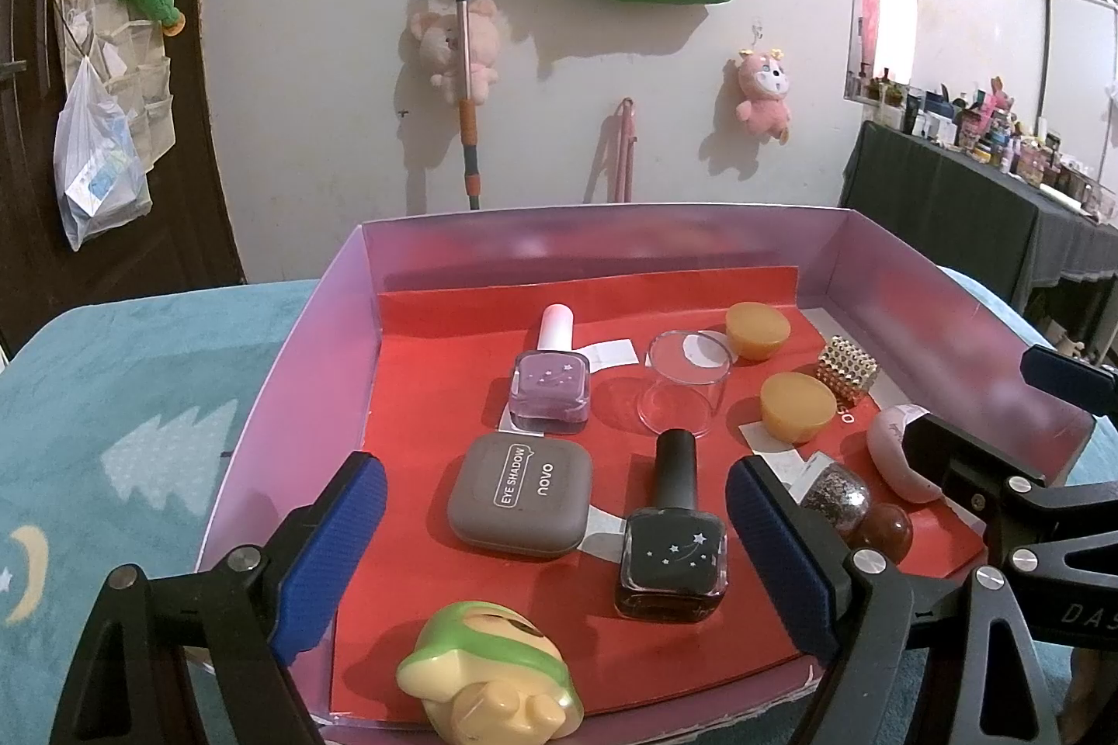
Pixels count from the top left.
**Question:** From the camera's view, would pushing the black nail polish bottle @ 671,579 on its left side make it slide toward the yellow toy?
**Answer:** no

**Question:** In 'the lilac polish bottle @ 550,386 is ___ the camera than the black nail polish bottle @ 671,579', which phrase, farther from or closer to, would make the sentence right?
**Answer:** farther from

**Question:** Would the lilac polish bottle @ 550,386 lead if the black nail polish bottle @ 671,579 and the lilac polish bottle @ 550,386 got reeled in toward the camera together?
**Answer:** no

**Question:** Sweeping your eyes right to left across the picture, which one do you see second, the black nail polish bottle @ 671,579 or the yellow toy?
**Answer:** the yellow toy

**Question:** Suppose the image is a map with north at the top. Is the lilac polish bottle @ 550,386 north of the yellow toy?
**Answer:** yes

